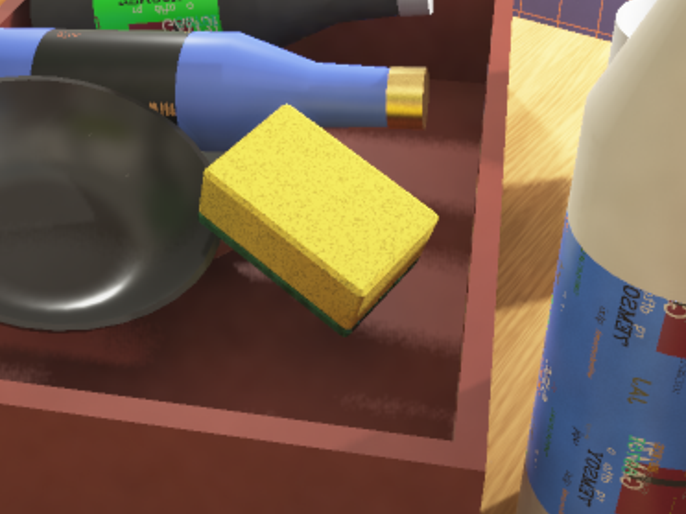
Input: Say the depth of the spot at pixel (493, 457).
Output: The spot at pixel (493, 457) has a depth from the camera of 43.8 centimeters.
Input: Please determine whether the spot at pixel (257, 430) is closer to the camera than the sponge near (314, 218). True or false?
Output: True
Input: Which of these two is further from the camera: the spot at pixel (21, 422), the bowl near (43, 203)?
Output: Checking the spot at pixel (21, 422) against the bowl near (43, 203), the farther from the camera turns out to be the bowl near (43, 203).
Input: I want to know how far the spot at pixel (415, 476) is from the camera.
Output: Seen from the camera, the spot at pixel (415, 476) lies at a depth of 34.2 centimeters.
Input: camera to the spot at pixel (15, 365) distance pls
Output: From the lens, the spot at pixel (15, 365) is about 47.0 centimeters away.
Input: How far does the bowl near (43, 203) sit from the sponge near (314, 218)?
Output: The vector from the sponge near (314, 218) to the bowl near (43, 203) has a length of 13.6 centimeters.
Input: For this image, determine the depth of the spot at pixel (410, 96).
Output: The spot at pixel (410, 96) is at a depth of 48.5 centimeters.
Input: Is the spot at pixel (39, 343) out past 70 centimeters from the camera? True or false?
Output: False
